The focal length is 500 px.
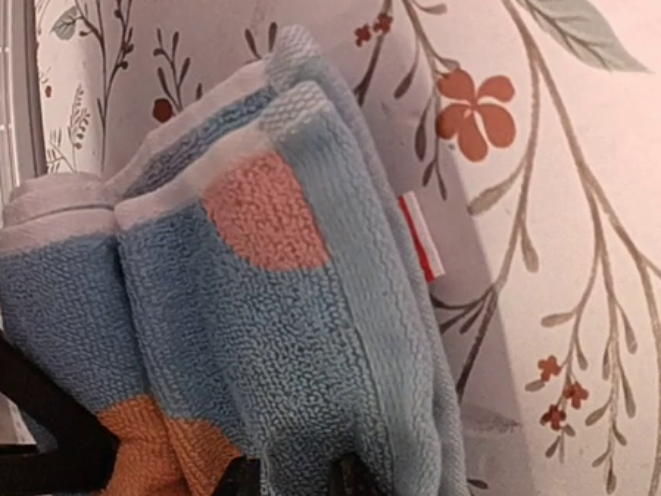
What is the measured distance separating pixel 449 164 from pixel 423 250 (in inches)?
0.62

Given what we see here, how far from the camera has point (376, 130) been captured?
90 millimetres

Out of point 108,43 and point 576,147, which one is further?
point 108,43

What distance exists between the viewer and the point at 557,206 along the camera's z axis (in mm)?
71

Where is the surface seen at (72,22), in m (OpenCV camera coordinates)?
(-0.105, -0.092, 0.172)

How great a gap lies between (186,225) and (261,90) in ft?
0.107

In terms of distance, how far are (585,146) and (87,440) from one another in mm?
119

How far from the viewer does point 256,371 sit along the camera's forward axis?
0.310ft

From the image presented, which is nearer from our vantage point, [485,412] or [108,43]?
[485,412]

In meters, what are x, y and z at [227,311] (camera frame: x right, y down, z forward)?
(-0.020, 0.013, 0.098)

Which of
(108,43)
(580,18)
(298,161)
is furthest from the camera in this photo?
(108,43)

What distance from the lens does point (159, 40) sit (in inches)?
5.15

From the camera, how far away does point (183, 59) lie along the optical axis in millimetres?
125

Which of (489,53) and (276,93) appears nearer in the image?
(489,53)

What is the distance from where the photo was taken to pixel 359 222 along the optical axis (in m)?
0.087

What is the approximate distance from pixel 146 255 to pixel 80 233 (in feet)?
0.056

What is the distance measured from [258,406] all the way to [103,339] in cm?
4.0

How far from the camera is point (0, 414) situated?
0.333 meters

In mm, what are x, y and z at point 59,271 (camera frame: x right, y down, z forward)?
(-61, 6, 102)

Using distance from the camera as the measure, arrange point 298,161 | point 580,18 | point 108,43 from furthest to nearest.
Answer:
point 108,43, point 298,161, point 580,18

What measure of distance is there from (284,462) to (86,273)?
0.196 ft

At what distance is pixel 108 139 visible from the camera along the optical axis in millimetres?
156

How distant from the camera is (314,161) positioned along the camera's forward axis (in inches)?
3.58
